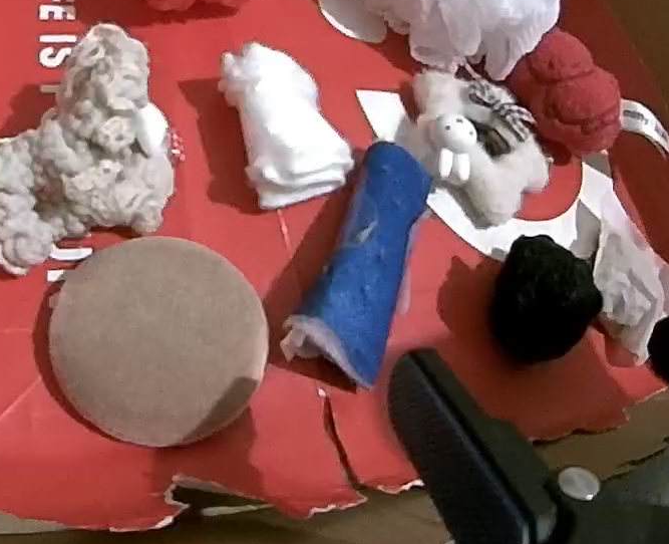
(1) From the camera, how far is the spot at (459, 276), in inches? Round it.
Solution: 8 in
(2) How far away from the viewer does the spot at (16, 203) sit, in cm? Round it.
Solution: 13 cm
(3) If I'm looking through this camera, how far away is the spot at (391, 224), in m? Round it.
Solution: 0.17 m
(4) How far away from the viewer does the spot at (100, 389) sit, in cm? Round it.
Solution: 13 cm
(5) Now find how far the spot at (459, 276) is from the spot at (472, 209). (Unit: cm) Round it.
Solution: 3 cm
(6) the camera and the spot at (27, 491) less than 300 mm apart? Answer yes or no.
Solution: Yes
